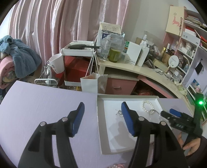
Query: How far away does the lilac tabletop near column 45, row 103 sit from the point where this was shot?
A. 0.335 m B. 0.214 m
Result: B
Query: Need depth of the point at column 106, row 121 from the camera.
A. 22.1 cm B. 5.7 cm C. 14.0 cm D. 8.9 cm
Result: A
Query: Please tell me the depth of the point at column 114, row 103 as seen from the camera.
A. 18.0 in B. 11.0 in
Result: B
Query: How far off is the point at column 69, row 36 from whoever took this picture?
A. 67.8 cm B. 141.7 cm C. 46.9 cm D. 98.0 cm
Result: A
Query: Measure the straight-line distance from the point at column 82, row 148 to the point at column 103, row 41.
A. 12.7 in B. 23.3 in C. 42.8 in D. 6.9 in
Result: B
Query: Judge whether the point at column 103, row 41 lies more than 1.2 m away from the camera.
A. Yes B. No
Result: B
